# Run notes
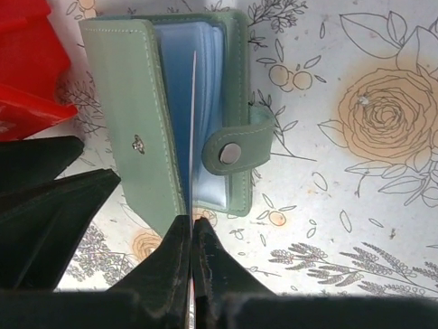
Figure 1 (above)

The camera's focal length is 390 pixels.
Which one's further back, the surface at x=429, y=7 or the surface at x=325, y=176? Seen from the camera, of the surface at x=429, y=7 and the surface at x=325, y=176 the further one is the surface at x=325, y=176.
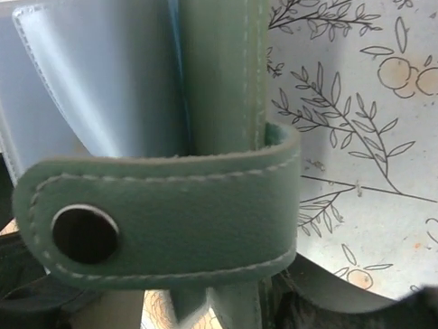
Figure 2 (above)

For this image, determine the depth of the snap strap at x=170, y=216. Along the camera's viewing axis, the snap strap at x=170, y=216 is 6.4 centimetres out.
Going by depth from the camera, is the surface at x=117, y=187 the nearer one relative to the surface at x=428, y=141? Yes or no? yes
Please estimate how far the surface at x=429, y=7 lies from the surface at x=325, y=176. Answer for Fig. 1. distance from the surface at x=429, y=7 to the surface at x=325, y=176 is roughly 8.0 centimetres
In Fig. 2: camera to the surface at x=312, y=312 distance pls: From the lens, the surface at x=312, y=312 is about 6.2 centimetres away.
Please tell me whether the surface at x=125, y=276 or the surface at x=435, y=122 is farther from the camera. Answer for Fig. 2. For the surface at x=125, y=276 versus the surface at x=435, y=122, the deeper object is the surface at x=435, y=122.
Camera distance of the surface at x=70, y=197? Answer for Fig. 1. The distance from the camera to the surface at x=70, y=197 comes out to 19.8 centimetres.
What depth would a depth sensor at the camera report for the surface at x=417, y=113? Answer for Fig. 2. The z-distance from the camera to the surface at x=417, y=113 is 12.2 centimetres.
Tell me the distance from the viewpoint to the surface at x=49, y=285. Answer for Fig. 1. The range from the camera to the surface at x=49, y=285 is 19.8 centimetres.
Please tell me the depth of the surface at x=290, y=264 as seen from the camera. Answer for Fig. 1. The surface at x=290, y=264 sits 22.2 centimetres from the camera.
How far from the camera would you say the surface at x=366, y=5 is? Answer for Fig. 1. The surface at x=366, y=5 sits 15.0 centimetres from the camera.
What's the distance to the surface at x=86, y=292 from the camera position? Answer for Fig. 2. The surface at x=86, y=292 sits 7.3 centimetres from the camera.
